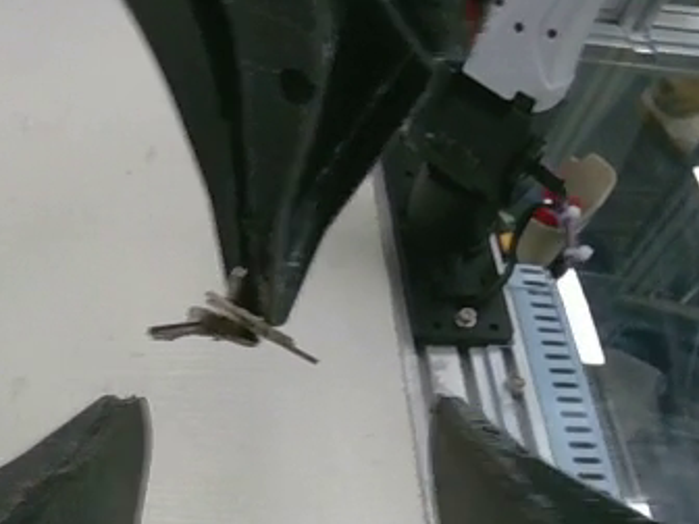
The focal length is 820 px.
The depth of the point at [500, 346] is 0.56 m.
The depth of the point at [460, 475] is 0.12 m.
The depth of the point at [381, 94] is 0.21 m.
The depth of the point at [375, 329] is 0.54 m.
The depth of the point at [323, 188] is 0.21 m.
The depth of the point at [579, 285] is 0.61 m.
